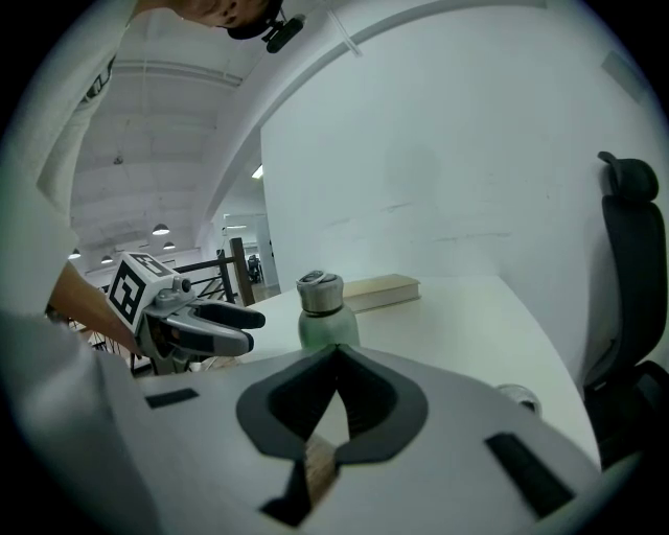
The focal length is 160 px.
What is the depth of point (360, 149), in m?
0.62
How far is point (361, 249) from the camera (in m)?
0.73
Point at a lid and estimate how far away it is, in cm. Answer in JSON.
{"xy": [321, 291], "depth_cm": 15.6}
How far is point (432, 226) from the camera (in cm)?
52.0
